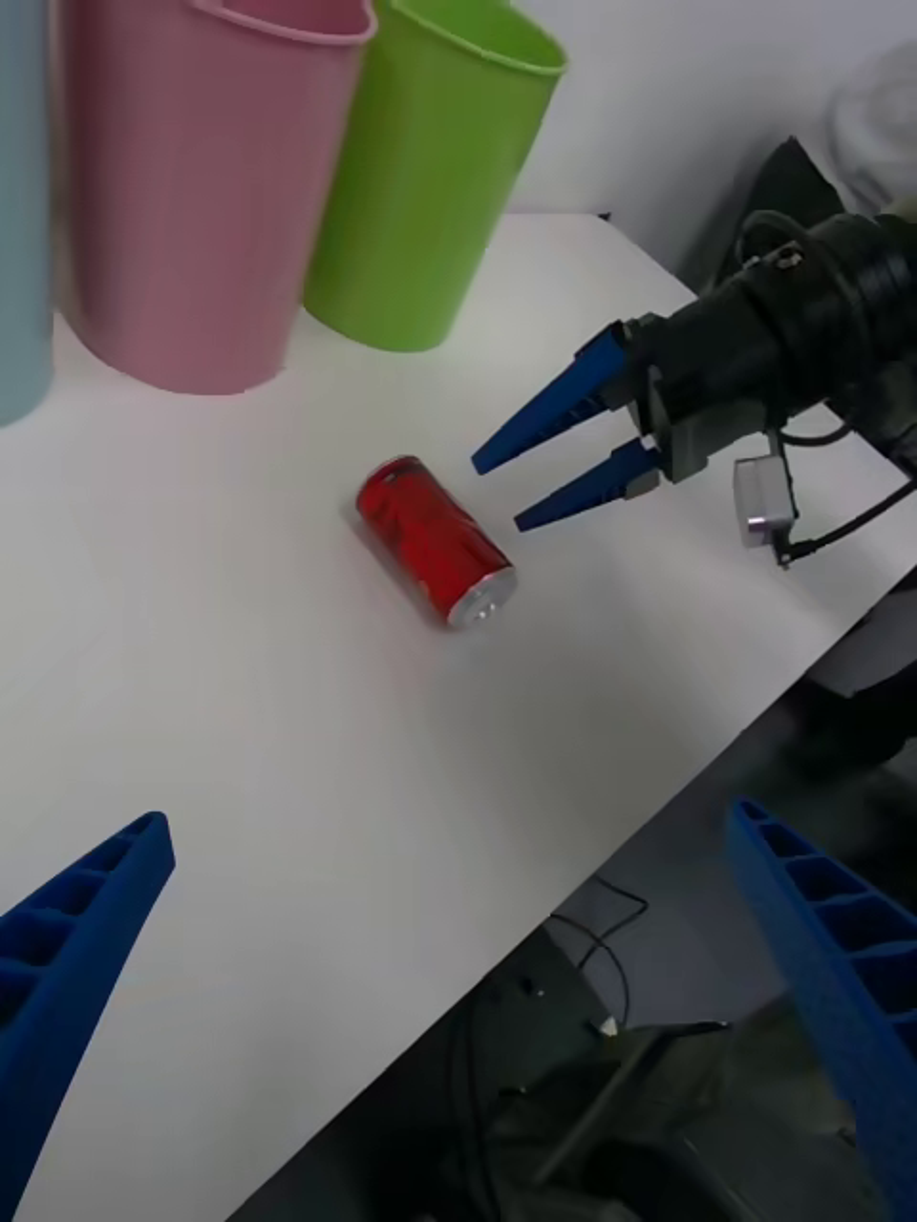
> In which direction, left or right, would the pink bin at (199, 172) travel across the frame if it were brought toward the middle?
right
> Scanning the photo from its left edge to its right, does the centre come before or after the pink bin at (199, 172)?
after
